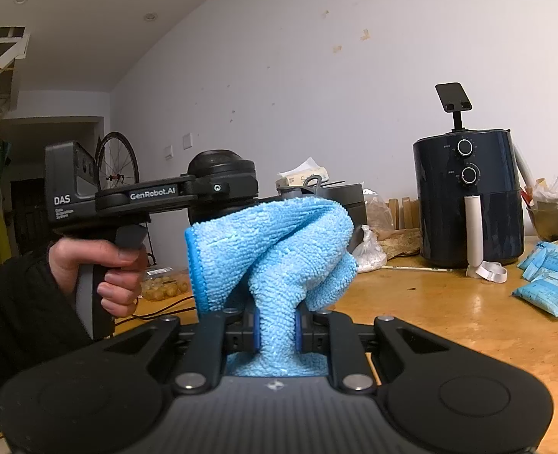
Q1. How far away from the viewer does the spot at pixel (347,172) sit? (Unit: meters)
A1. 1.110 m

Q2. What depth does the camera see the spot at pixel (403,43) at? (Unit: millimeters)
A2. 860 mm

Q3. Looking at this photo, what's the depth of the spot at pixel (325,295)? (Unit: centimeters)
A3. 12.9 cm

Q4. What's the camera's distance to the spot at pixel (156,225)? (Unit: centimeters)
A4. 198.9 cm

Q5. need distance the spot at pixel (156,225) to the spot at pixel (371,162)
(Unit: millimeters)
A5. 1598 mm

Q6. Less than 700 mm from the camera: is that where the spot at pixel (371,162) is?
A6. no

